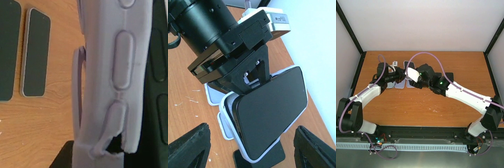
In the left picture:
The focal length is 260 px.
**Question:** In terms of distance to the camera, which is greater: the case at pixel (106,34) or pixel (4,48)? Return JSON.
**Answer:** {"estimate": "pixel (4,48)"}

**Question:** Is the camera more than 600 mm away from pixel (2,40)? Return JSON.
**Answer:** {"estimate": false}

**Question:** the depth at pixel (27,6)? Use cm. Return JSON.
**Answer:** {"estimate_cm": 42.5}

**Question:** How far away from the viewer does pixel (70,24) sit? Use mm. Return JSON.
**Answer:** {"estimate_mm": 598}

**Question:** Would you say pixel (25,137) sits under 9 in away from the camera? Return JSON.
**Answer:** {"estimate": false}

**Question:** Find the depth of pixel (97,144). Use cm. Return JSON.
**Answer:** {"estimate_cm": 5.4}

